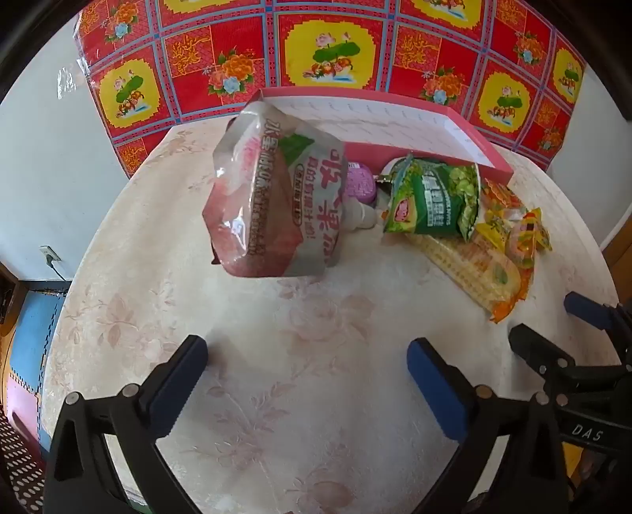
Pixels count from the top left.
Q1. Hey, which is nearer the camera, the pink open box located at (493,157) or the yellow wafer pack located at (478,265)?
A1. yellow wafer pack

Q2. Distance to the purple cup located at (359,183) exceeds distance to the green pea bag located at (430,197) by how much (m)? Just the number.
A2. 0.048

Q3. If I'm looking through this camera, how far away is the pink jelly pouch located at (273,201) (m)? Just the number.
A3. 0.090

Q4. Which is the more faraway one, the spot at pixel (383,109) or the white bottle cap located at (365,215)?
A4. spot at pixel (383,109)

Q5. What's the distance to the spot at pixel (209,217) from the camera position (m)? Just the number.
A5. 0.090

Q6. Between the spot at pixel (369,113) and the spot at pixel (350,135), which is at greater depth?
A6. spot at pixel (369,113)

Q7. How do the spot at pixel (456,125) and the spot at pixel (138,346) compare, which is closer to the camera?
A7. spot at pixel (138,346)

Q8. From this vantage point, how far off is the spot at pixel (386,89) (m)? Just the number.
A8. 0.253

